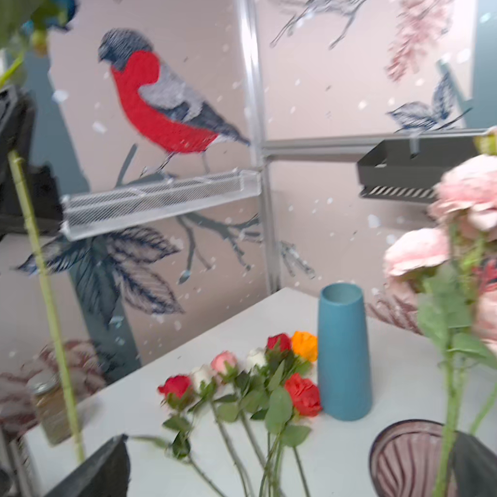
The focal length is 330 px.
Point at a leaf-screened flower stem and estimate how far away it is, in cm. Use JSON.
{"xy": [295, 448], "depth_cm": 52.7}
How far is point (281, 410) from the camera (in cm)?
55.3
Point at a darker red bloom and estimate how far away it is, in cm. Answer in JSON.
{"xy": [279, 341], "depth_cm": 71.4}
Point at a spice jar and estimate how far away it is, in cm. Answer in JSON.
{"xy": [45, 387], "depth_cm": 54.8}
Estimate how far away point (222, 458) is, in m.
0.523
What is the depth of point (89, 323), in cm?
72.1
